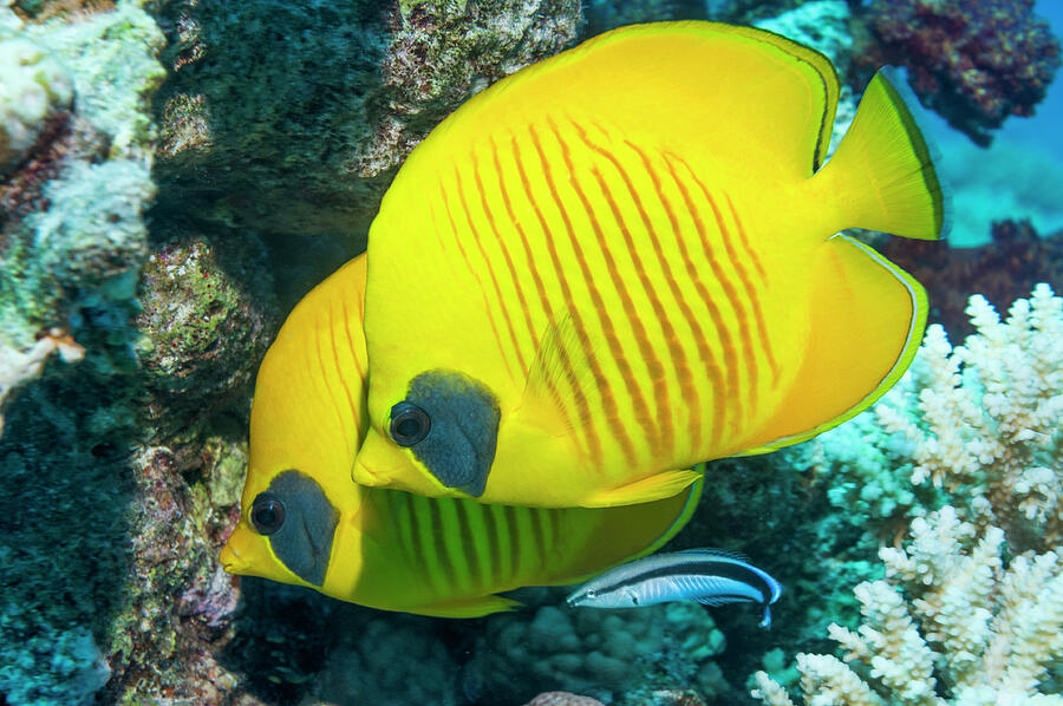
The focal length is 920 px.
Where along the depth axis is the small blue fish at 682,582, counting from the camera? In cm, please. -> approx. 28.1 centimetres
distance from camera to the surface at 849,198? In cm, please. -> approx. 21.3 centimetres
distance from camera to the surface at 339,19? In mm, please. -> approx. 266 millimetres
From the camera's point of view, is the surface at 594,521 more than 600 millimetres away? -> no
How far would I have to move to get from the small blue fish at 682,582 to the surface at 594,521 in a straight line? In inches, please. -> approx. 1.5 inches
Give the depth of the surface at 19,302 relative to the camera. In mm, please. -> approx. 183 millimetres
